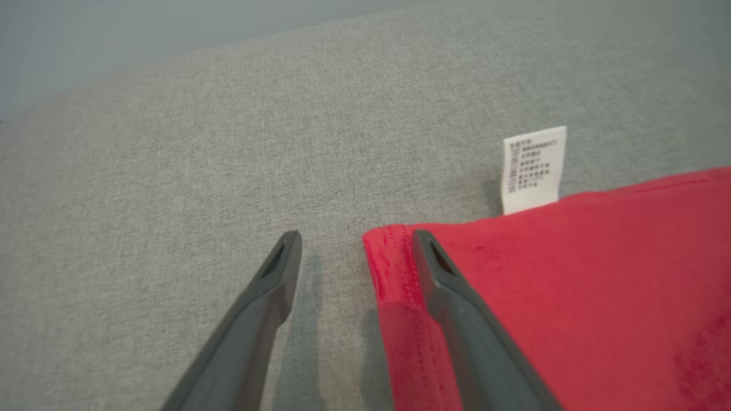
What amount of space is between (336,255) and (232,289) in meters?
0.048

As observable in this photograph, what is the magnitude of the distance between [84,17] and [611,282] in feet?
1.989

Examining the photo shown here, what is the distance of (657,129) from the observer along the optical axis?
0.143 meters

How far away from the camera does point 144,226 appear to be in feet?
0.471

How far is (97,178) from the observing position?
16.4 cm

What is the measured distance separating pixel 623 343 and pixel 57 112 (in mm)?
364

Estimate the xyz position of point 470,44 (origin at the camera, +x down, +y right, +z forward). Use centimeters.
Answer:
(-10.6, 7.4, 19.2)

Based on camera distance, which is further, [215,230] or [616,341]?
[215,230]

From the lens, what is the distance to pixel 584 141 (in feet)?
0.469

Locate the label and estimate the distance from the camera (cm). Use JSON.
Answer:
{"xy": [533, 168], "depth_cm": 11.5}

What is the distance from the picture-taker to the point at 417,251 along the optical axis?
3.86 inches

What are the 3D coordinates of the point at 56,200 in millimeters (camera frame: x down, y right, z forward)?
(1, -183, 160)

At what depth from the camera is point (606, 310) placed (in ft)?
0.327

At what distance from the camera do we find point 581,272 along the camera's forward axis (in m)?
0.107

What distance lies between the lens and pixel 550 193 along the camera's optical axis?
120 mm

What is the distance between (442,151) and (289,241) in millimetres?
93

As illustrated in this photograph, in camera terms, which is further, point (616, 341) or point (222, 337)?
point (616, 341)

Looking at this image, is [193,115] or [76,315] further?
[193,115]
